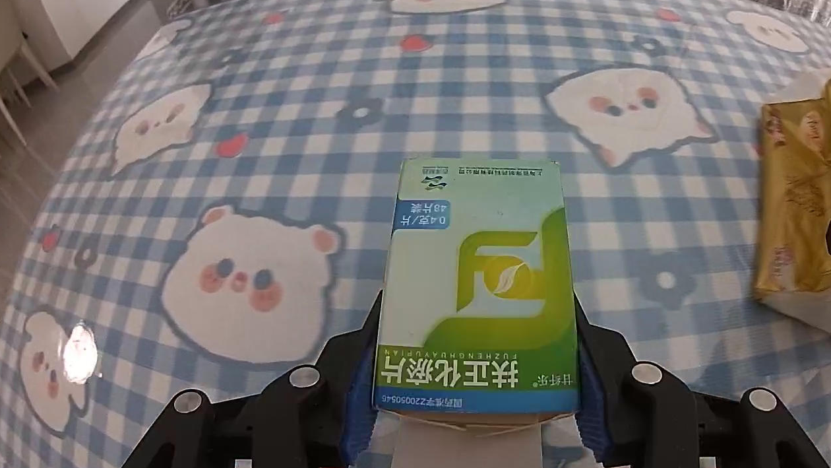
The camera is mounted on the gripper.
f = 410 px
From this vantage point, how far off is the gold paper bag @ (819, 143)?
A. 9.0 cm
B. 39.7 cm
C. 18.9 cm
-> C.
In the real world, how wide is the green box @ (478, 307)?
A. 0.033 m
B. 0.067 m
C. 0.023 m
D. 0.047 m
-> D.
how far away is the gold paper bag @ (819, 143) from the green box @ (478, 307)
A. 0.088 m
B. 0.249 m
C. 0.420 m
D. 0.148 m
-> B.
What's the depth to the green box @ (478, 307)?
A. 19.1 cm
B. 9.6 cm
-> B.
